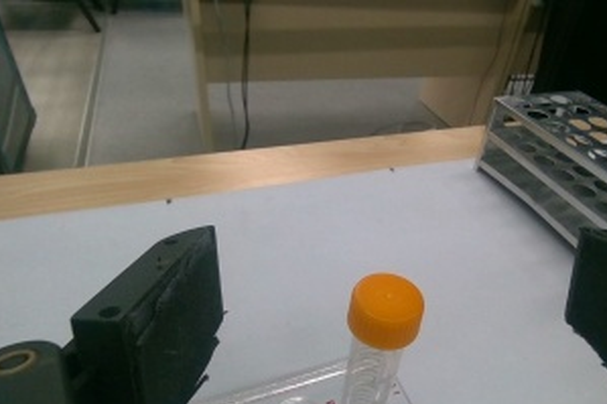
How broad is the orange cap at (386, 303)? 20 millimeters
For this image, determine the depth of the orange cap at (386, 303). 123 millimeters, roughly.
